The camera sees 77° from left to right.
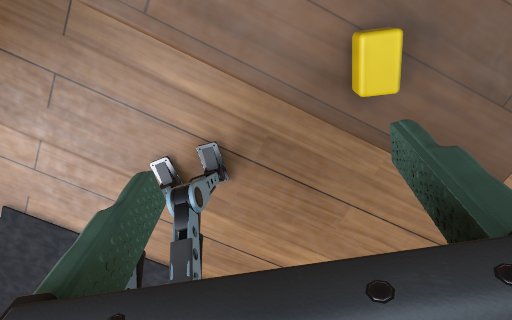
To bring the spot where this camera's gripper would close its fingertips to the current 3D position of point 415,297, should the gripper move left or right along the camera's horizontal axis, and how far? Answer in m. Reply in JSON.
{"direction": "right", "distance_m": 0.020}

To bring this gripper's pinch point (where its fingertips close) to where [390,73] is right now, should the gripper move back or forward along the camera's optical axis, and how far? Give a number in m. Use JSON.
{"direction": "forward", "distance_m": 0.303}

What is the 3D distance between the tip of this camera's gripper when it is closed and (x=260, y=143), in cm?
125.2

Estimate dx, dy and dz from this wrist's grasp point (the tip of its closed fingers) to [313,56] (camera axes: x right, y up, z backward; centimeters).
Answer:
(8.2, 16.2, -34.3)

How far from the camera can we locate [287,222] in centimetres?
156.8

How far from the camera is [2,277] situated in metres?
1.729

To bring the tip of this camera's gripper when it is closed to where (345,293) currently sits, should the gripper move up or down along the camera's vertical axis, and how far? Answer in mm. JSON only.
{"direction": "down", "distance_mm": 21}

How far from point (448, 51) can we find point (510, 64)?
10.1 centimetres

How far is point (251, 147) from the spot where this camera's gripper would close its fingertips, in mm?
1260

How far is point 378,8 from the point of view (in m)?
0.467

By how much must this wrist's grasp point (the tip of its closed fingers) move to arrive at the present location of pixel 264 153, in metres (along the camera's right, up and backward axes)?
(0.031, 0.031, -1.269)

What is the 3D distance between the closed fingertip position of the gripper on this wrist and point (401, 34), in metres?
0.381

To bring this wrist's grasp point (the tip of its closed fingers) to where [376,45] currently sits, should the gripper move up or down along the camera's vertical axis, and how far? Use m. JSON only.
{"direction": "up", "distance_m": 0.159}

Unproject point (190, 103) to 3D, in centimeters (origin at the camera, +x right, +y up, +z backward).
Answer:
(-27.2, 23.4, -133.6)

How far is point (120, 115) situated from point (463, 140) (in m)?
1.244

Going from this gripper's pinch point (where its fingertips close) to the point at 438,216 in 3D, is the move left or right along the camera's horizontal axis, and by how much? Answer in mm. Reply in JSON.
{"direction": "right", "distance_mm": 53}

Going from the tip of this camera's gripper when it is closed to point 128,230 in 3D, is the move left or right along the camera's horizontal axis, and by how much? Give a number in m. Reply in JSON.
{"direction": "left", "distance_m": 0.056}

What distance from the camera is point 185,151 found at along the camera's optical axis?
142.5 cm

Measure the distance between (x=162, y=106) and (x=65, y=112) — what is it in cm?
41.7

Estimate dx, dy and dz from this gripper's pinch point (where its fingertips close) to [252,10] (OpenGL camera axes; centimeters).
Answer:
(-1.1, 22.1, -31.8)
